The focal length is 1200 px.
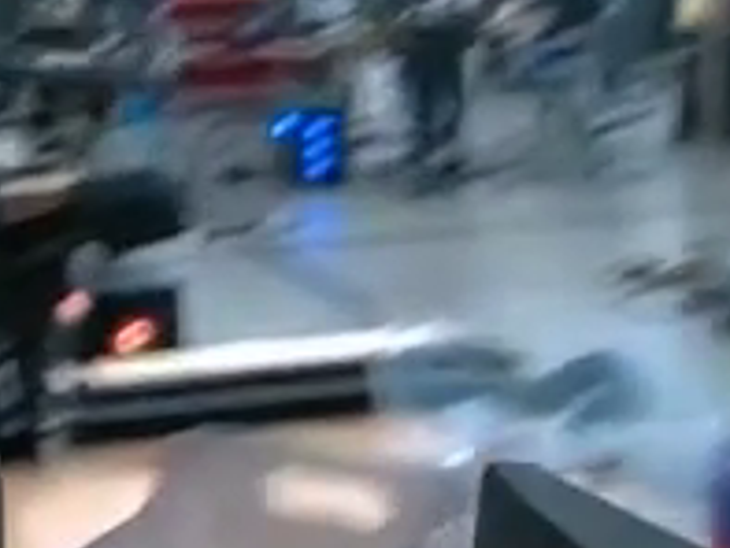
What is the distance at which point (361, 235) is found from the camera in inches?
171.14

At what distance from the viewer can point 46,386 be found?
467mm

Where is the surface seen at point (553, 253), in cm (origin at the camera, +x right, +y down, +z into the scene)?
(59.3, -6.3, 410.6)

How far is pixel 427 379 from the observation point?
28.52 inches

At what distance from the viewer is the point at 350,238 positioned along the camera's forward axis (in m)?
4.285

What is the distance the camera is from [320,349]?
860 mm

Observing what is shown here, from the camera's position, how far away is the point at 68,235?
1.413ft

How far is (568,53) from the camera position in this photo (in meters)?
4.994

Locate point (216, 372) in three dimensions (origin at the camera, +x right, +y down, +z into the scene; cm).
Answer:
(-10.5, 6.8, 82.8)

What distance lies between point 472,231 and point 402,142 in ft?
2.074

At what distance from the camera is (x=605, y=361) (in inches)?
29.33

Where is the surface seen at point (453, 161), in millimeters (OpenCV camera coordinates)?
(325, -444, 4919)

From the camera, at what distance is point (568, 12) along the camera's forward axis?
4.948m
